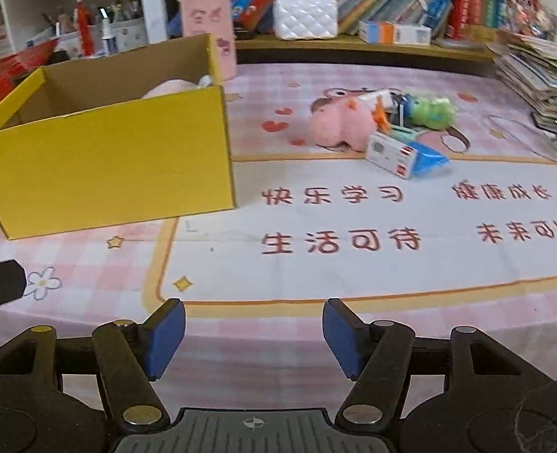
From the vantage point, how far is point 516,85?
1.912 feet

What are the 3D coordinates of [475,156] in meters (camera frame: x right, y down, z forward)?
(0.242, -0.083, 0.408)

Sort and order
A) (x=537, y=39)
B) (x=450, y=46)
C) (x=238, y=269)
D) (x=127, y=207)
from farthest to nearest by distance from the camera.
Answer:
(x=450, y=46) > (x=537, y=39) > (x=127, y=207) > (x=238, y=269)

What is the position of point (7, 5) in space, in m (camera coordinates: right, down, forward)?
(-0.636, -0.528, 0.598)

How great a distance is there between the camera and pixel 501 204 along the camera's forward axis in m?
0.337

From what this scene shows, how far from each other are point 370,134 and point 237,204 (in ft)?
0.527

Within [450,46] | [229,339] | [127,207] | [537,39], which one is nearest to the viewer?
[229,339]

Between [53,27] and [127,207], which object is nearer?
[127,207]

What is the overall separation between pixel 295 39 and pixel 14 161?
56.6cm

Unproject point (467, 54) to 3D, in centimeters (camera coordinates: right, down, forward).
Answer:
(40.5, -35.6, 65.8)

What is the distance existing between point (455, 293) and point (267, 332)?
0.144m

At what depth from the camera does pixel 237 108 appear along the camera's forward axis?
1.657 ft

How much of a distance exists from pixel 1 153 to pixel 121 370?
0.910 ft

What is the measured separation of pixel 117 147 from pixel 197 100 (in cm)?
7.4

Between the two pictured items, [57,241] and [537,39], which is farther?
[537,39]

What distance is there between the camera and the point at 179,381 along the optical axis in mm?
257

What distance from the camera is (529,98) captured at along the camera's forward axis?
1.797 feet

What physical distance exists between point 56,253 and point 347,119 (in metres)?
0.322

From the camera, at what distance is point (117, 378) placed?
0.219 ft

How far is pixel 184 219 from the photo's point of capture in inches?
12.83

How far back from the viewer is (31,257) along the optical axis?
28.7 cm

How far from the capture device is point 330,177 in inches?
14.61

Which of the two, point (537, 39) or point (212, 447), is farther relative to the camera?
point (537, 39)
